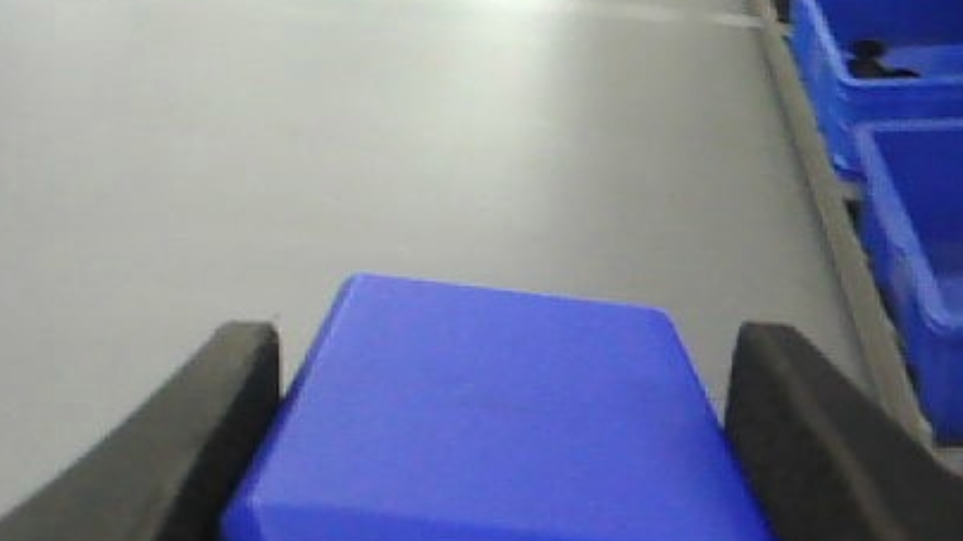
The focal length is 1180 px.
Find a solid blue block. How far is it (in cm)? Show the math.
Pixel: (494, 523)
Opposite edges: (232, 501), (752, 501)
Apparent size = 752 - 232 = 520 px
Real size ≈ 4.4 cm
Distance = focal length * real size / apparent size = 1180 * 4.4 / 520 = 10.0 cm
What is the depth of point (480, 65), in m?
2.230
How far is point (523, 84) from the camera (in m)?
2.179
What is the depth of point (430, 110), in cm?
207.9
